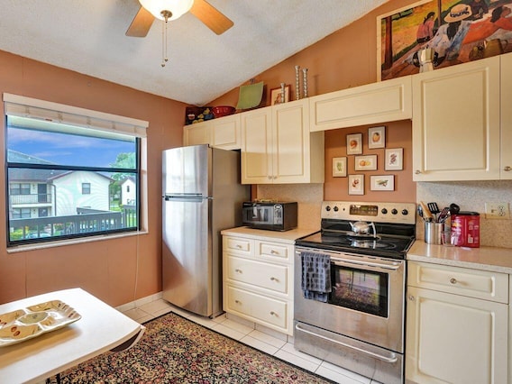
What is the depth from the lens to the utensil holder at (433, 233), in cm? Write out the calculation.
Edges: (433, 221), (433, 244)
Physical span parallel to the image plane ≈ 18.0 cm
Span in pixels = 244 - 221 = 23 px
Focal length ≈ 290 px
Distance from the camera = focal length × physical span / span in pixels = 290 × 18.0 / 23 = 227.0 cm
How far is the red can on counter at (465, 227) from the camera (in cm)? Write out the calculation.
Edges: (465, 211), (465, 247)
Physical span parallel to the image plane ≈ 26.0 cm
Span in pixels = 247 - 211 = 36 px
Distance from the camera = focal length × physical span / span in pixels = 290 × 26.0 / 36 = 209.4 cm
